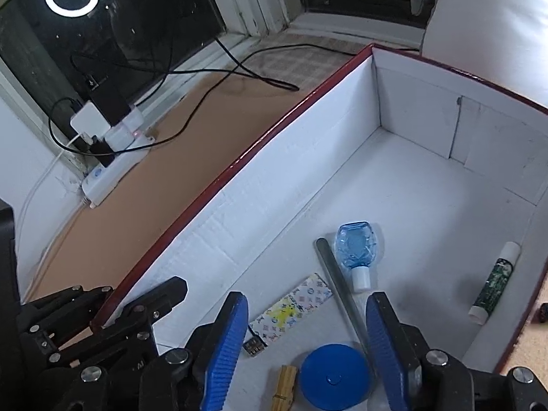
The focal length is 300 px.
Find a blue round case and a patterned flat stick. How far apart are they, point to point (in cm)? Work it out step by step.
Blue round case: pixel (334, 376), depth ≈ 19.0 cm
Patterned flat stick: pixel (293, 312), depth ≈ 22.2 cm
Offset in the image plane ≈ 4.8 cm
Depth offset = 22.2 - 19.0 = 3.2 cm
Total distance = sqrt(offset in the image plane^2 + depth offset^2) = sqrt(4.8^2 + 3.2^2) = 5.8 cm
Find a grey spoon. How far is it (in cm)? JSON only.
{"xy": [344, 297], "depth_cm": 22.8}
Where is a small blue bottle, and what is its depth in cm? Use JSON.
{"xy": [357, 249], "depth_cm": 23.5}
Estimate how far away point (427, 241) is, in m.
0.24
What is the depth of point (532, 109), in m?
0.16
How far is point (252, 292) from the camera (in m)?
0.25
